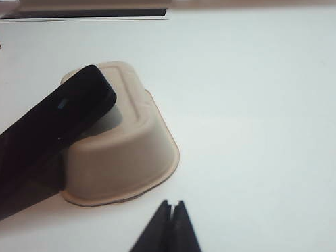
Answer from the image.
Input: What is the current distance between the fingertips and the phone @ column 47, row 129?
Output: 21.7cm
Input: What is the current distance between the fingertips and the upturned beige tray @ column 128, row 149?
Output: 17.7cm
